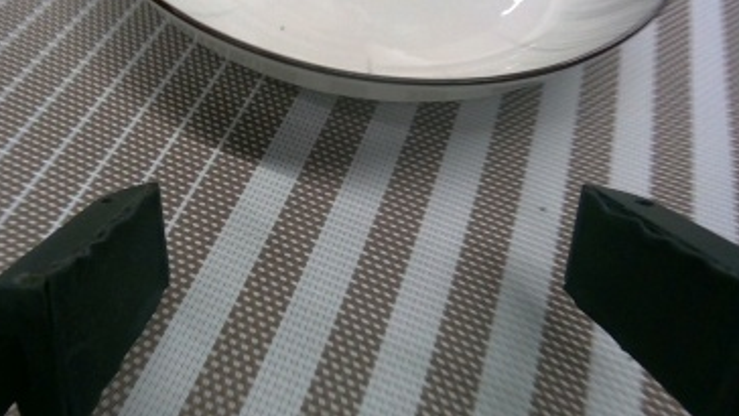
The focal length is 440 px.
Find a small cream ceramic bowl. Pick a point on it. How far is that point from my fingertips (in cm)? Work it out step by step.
Where the fingertips would meet: pixel (360, 201), depth ≈ 11.2 cm
Small cream ceramic bowl: pixel (388, 17), depth ≈ 13.8 cm
Forward = object depth − fingertip depth = 13.8 − 11.2 = 2.6 cm
Right of the fingertips ≈ 1.1 cm
Down from the fingertips ≈ -5.6 cm
Distance = √(forward² + right² + down²) = √(2.6² + 1.1² + (-5.6)²) = 6.3 cm
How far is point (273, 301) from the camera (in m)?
0.10
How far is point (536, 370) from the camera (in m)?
0.10
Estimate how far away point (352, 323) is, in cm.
10.0
